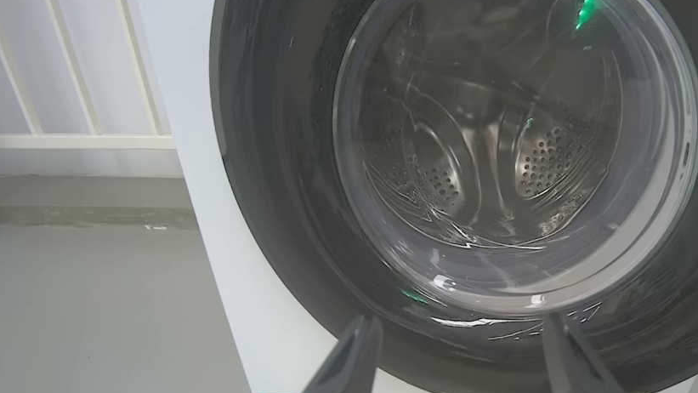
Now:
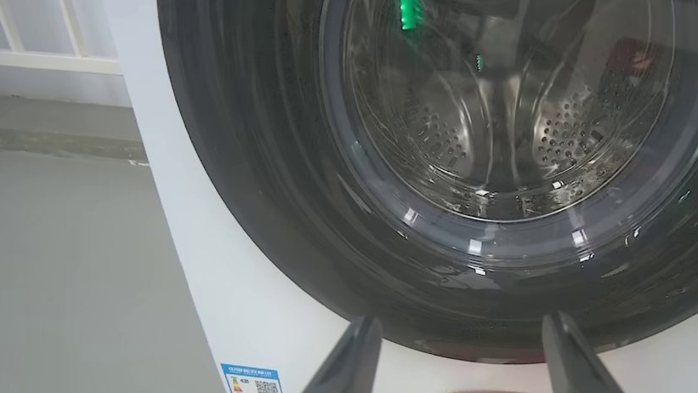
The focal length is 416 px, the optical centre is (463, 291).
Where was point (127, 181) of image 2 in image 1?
[149, 244]
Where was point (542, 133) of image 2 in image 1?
[523, 169]
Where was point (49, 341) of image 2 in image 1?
out of view
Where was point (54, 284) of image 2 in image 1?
[88, 343]
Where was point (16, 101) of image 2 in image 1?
[35, 179]
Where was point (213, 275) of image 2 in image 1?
[250, 314]
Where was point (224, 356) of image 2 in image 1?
[261, 388]
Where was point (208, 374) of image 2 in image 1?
out of view
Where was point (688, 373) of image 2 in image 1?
hidden
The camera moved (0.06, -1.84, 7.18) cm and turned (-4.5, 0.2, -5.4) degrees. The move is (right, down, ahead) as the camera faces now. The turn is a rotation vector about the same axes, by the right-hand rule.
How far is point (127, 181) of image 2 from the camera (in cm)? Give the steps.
In image 1: (149, 244)
Lens distortion: too large to triangulate
Depth ~ 114.7 cm
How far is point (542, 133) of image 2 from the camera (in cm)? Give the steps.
In image 1: (523, 169)
Lens distortion: small
Corrected for the turn = (523, 169) rotated by (4.5, -0.2, 5.4) degrees = (536, 139)
Disparity in x = 536 - 542 = -6 px, too small to triangulate
Depth ~ 37.2 cm
